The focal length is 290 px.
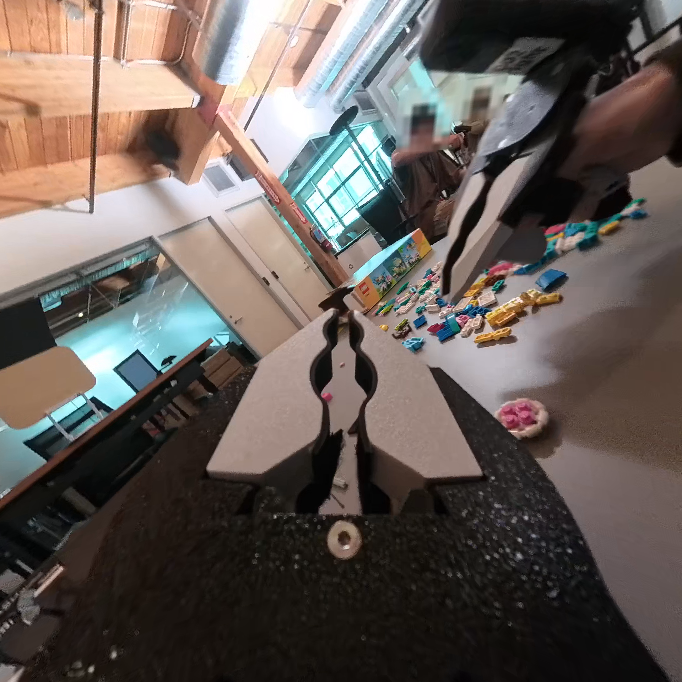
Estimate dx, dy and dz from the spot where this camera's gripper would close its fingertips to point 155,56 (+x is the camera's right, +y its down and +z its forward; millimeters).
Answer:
(-1913, -2918, 2796)

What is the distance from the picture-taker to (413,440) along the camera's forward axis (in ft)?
0.234

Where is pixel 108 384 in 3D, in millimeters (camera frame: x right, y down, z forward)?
(-2552, 473, 3136)

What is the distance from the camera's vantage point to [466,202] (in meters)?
0.236

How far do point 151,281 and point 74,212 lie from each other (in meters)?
1.025

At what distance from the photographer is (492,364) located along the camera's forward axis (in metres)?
0.225

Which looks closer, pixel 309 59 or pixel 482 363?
pixel 482 363

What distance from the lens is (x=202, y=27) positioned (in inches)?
89.93

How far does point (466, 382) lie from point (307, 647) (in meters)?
0.217

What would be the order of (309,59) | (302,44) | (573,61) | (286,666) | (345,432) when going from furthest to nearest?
(309,59) → (302,44) → (345,432) → (573,61) → (286,666)

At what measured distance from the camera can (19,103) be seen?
214.5 cm

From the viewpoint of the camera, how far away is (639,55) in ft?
11.592

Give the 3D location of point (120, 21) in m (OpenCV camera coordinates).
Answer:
(-1.912, -2.772, 2.483)

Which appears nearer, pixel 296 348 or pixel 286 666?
pixel 286 666

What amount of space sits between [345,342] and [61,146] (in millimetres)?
4472

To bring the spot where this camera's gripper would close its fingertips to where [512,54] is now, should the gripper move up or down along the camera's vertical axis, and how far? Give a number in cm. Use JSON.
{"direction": "up", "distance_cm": 16.5}

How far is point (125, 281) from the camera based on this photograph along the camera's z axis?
3530 millimetres

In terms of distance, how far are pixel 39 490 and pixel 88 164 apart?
13.087 ft

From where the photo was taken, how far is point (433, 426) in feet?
0.246

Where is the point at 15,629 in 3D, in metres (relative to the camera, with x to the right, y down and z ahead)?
(-0.371, 0.329, 0.326)

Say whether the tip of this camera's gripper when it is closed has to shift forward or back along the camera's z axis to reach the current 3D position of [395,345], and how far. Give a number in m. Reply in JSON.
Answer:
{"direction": "back", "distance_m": 0.045}

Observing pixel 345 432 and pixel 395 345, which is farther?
pixel 345 432

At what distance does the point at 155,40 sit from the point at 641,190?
4.327m

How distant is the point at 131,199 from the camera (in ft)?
12.281

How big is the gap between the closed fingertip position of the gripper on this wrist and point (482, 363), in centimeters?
14.6

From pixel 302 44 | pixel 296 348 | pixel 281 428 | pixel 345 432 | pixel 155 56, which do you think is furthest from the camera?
pixel 302 44

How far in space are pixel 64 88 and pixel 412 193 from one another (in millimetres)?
3000
